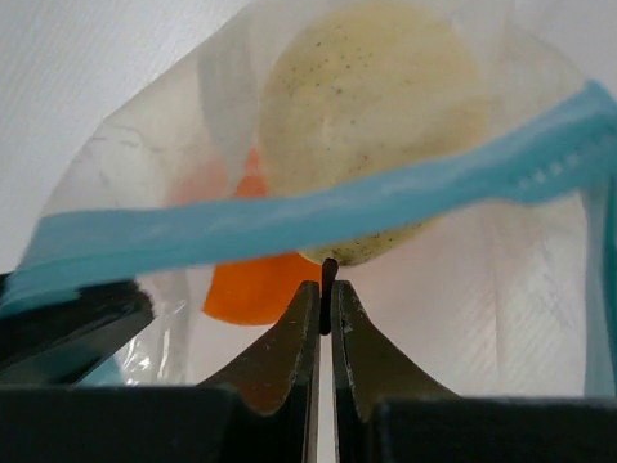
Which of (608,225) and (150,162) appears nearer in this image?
(608,225)

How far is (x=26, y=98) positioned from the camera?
285 millimetres

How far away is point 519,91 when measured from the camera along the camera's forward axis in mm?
222

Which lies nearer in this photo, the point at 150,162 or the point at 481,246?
the point at 481,246

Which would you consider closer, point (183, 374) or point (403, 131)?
point (403, 131)

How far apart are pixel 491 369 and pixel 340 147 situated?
0.16m

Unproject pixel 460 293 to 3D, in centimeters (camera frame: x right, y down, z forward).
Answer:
(7.5, 3.1, 24.4)

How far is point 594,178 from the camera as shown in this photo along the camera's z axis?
0.725 ft

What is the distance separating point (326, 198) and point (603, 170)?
0.15 m

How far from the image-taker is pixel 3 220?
11.79 inches

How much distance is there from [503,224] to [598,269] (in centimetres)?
4.9

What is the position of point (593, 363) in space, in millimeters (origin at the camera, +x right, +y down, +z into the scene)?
(136, 63, 233)

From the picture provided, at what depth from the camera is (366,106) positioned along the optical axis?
0.13 meters

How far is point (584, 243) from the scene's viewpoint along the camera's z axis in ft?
0.74

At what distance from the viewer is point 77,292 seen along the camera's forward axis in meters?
0.10

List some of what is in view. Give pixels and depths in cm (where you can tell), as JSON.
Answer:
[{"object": "orange fruit", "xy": [256, 291]}, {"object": "strip", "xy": [314, 217]}, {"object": "yellow pear", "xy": [379, 89], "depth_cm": 13.2}]

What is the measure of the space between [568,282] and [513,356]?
0.148 ft

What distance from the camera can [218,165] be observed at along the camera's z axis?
0.863 ft
